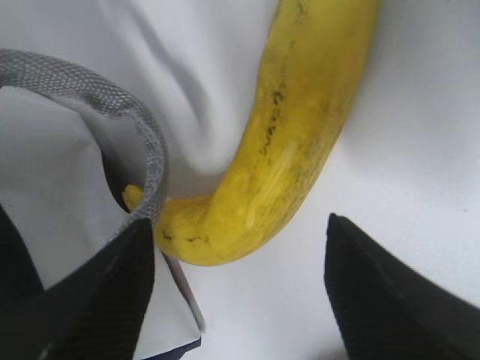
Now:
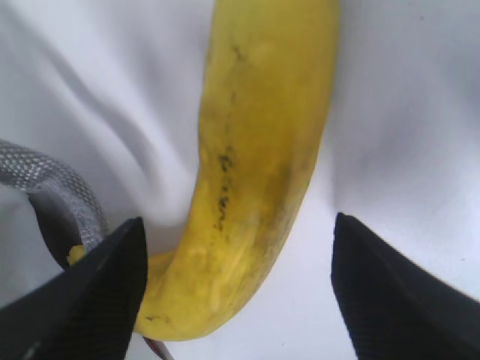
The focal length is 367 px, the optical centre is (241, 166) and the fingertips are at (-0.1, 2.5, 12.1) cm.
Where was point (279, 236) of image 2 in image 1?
[310, 170]
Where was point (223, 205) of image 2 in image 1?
[270, 133]
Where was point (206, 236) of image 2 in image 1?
[251, 161]
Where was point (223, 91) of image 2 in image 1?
[284, 38]
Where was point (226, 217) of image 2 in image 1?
[271, 143]
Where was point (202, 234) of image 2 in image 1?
[248, 160]
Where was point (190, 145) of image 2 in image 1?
[242, 100]
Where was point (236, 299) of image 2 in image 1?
[268, 221]
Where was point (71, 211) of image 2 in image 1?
[142, 136]
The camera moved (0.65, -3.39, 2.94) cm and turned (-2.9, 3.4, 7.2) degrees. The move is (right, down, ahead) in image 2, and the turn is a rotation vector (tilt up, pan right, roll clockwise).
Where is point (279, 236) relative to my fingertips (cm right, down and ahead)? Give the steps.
In image 1: (310, 170)
Lens distortion: small
Corrected for the turn = (310, 170) rotated by (2.9, -3.4, -7.2) degrees = (287, 144)
Disparity in y = 144 - 236 = -92 px
Pixels from centre = 144 - 166 = -22 px
Depth = (focal length · move down - pixels from centre · move ahead) / disparity = (367 · (-3.39) - (-22) · 2.94) / (-92) = (-1244.13 - (-64.68)) / (-92) = -1179.45 / (-92) = 12.8 cm
Right of the camera = (x - centre x) · depth / focal length = (279 - 241) · 12.8 / 367 = 1.3 cm
Down from the camera = (y - centre y) · depth / focal length = (236 - 166) · 12.8 / 367 = 2.4 cm
Offset = (right, down, depth) - fingertips = (1.3, 2.4, 12.8) - (-0.1, 2.5, 12.1) = (1.4, -0.1, 0.7) cm
Between the fingers? maybe
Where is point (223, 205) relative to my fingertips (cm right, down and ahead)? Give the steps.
In image 1: (270, 133)
Lens distortion: small
Corrected for the turn = (270, 133) rotated by (2.9, -3.4, -7.2) degrees = (243, 112)
Disparity in y = 112 - 205 = -93 px
Pixels from centre = 112 - 166 = -54 px
Depth = (focal length · move down - pixels from centre · move ahead) / disparity = (367 · (-3.39) - (-54) · 2.94) / (-93) = (-1244.13 - (-158.76)) / (-93) = -1085.37 / (-93) = 11.7 cm
Right of the camera = (x - centre x) · depth / focal length = (223 - 241) · 11.7 / 367 = -0.6 cm
Down from the camera = (y - centre y) · depth / focal length = (205 - 166) · 11.7 / 367 = 1.2 cm
Offset = (right, down, depth) - fingertips = (-0.6, 1.2, 11.7) - (-0.1, 2.5, 12.1) = (-0.5, -1.3, -0.4) cm
Between the fingers? maybe
